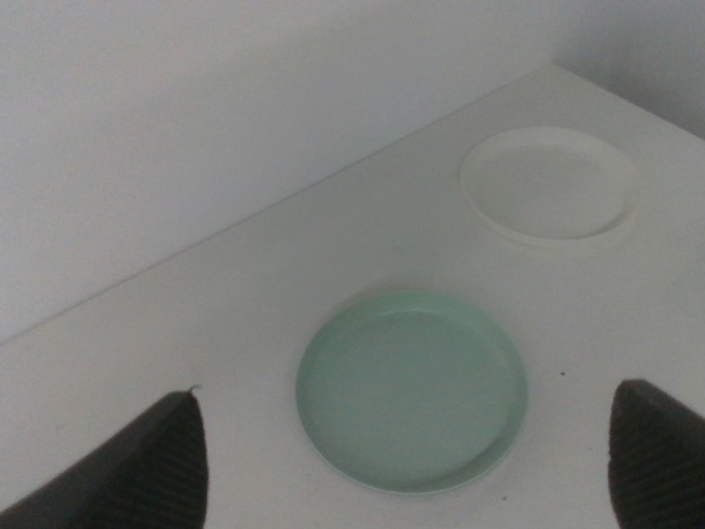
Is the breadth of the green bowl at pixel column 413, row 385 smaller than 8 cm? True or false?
false
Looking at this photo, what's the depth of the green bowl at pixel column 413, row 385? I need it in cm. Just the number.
55.4
